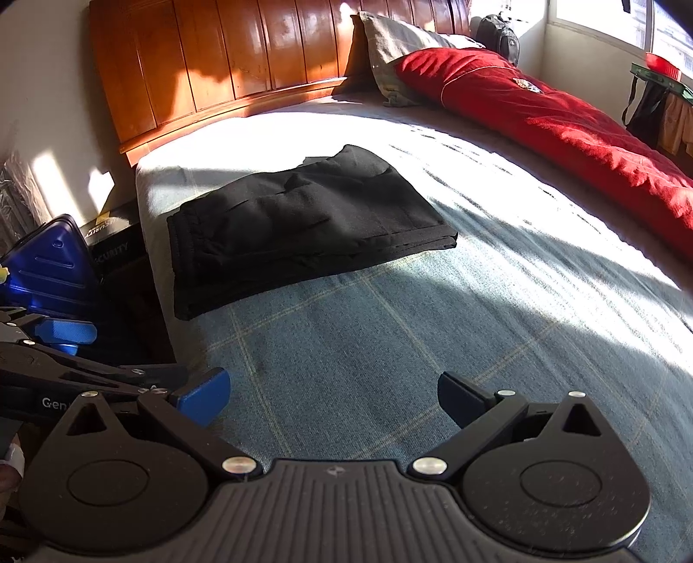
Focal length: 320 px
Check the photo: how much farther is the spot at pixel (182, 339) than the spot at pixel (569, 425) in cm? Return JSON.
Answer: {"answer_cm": 25.0}
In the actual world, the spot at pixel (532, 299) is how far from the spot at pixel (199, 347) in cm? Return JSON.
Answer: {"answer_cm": 36.1}
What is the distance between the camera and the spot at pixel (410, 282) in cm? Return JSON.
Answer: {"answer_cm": 33.6}
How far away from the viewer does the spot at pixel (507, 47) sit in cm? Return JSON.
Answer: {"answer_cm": 111.4}
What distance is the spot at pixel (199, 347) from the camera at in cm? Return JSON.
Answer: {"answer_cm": 30.5}
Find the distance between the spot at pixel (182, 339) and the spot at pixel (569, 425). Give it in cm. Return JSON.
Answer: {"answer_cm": 34.4}
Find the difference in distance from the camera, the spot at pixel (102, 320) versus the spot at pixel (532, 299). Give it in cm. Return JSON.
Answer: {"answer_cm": 33.0}
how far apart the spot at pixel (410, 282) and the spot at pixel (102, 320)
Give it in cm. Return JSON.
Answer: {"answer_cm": 72.6}
